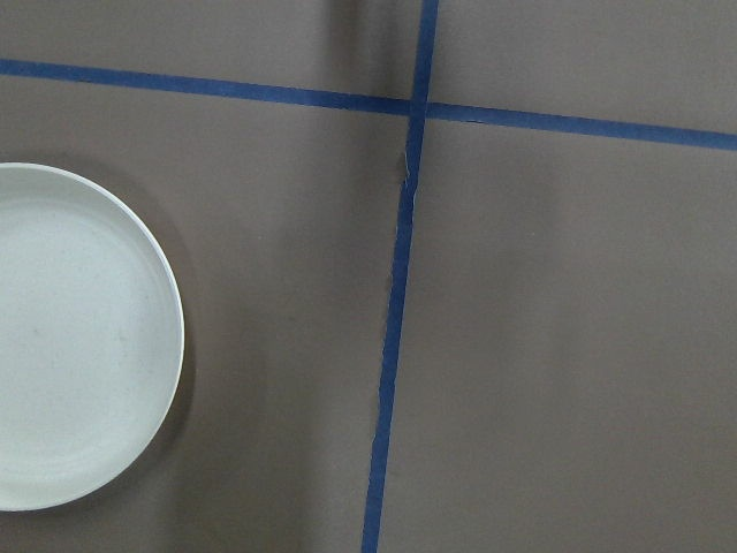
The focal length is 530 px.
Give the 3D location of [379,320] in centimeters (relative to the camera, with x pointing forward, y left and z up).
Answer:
(33.3, -0.6, -2.9)

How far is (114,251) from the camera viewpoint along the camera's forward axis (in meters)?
0.331

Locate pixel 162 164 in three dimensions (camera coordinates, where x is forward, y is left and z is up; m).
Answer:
(0.337, 0.131, 0.070)

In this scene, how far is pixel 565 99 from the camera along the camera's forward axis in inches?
12.97

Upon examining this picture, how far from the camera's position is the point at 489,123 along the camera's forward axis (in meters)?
0.330

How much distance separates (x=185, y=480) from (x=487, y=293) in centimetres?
22.4

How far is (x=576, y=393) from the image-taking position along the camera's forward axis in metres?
0.330

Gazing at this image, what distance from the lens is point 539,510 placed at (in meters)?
0.330

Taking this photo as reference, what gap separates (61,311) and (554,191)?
318 millimetres

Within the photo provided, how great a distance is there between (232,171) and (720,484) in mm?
361

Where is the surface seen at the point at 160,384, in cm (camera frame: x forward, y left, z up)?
(32.6, 12.8, -6.7)

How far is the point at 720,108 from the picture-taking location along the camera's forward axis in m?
0.328

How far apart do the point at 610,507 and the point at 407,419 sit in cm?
13.7

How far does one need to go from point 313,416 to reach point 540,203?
19.4 cm

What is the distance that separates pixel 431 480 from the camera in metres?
0.332

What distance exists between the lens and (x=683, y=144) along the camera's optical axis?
0.328 m

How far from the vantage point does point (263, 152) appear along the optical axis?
1.097ft

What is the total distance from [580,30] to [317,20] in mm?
164
